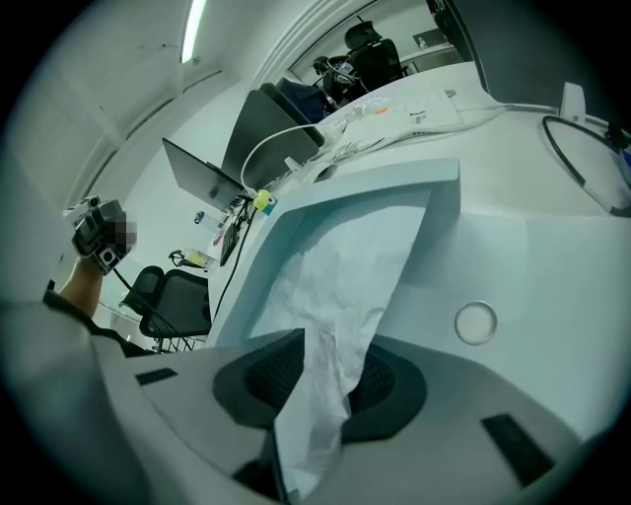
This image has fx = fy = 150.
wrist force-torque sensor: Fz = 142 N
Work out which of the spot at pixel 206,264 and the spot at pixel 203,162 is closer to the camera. The spot at pixel 203,162 is closer to the camera.
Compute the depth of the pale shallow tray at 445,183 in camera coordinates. The camera is 67 millimeters from the pale shallow tray at 445,183.
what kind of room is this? An office or lab workspace
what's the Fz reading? Fz reads 142 N.
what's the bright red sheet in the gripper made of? It's white, not red; looks like paper or tissue.
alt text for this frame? Fisheye wrist view of a gripper at a crumpled white sheet in a pale tray, with office gear behind.
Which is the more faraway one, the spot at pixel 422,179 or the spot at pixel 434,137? Looks like the spot at pixel 434,137.
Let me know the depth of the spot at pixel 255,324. 212 millimeters, roughly.
